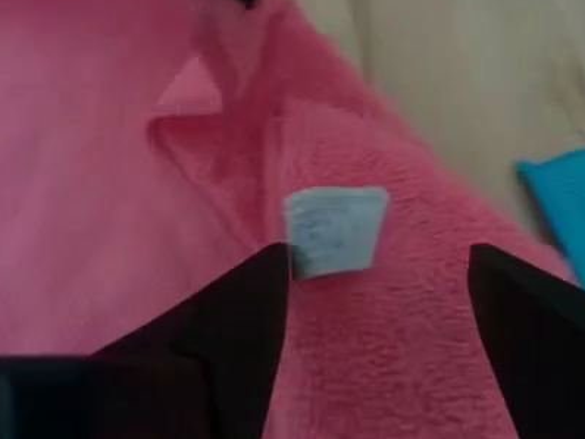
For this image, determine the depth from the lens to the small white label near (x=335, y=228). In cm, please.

Looks like 11.8 cm.

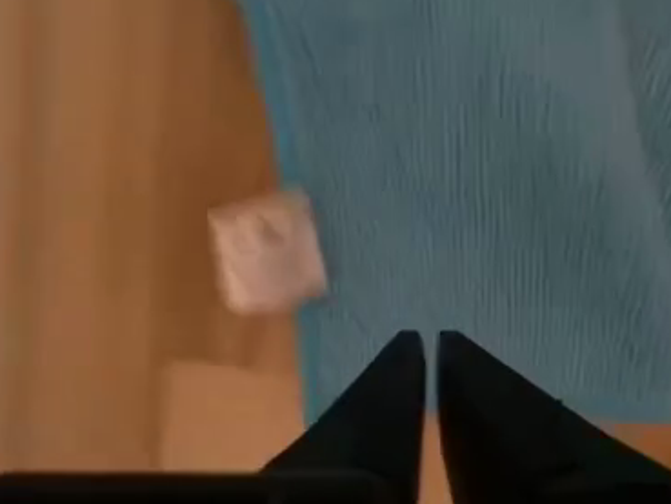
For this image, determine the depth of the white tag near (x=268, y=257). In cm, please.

Looks like 12.7 cm.

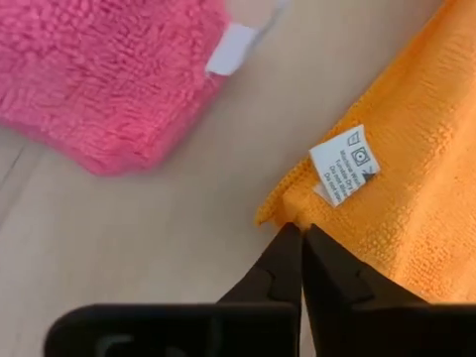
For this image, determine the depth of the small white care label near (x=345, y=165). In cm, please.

Looks like 11.3 cm.

